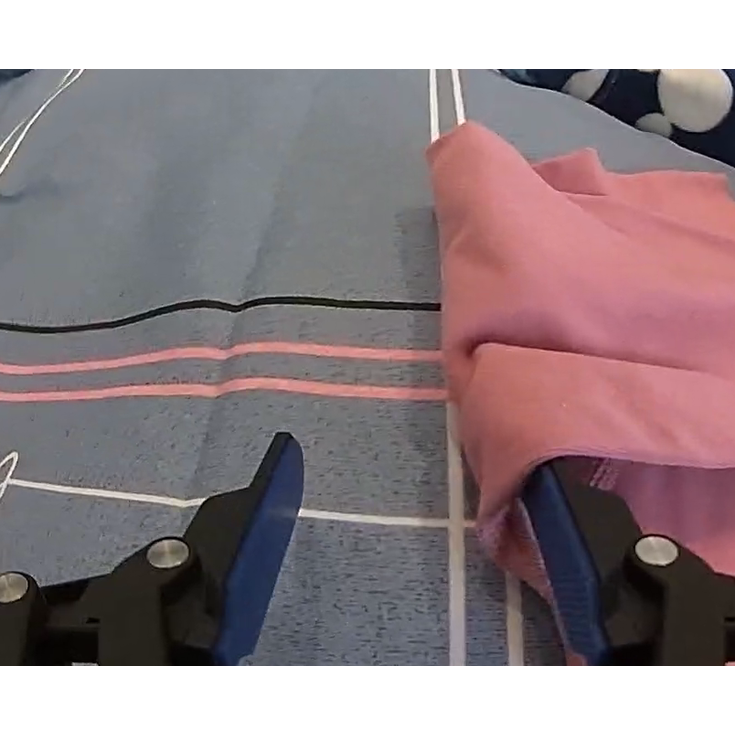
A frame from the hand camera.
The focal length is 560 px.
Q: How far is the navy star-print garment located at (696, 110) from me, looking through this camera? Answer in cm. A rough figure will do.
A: The range from the camera to the navy star-print garment located at (696, 110) is 32 centimeters.
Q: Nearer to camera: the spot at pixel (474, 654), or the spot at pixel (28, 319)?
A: In the depth comparison of the spot at pixel (474, 654) and the spot at pixel (28, 319), the closer one is the spot at pixel (474, 654).
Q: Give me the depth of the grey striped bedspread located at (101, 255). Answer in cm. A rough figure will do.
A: In camera coordinates, the grey striped bedspread located at (101, 255) has a depth of 24 centimeters.
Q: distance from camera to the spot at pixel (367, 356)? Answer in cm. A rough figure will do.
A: The spot at pixel (367, 356) is at a depth of 17 centimeters.
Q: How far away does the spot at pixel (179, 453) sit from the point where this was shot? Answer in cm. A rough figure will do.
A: The z-distance from the camera to the spot at pixel (179, 453) is 16 centimeters.
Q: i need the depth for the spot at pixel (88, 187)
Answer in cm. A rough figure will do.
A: Looking through the camera, the spot at pixel (88, 187) is about 28 centimeters away.
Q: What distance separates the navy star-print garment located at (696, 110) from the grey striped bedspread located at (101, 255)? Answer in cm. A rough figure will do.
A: As the crow flies, the navy star-print garment located at (696, 110) to the grey striped bedspread located at (101, 255) is 39 centimeters.
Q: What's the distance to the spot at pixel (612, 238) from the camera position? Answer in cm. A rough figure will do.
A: Along the camera's viewing axis, the spot at pixel (612, 238) is 17 centimeters out.
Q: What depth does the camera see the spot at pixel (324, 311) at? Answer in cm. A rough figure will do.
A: The spot at pixel (324, 311) sits 18 centimeters from the camera.
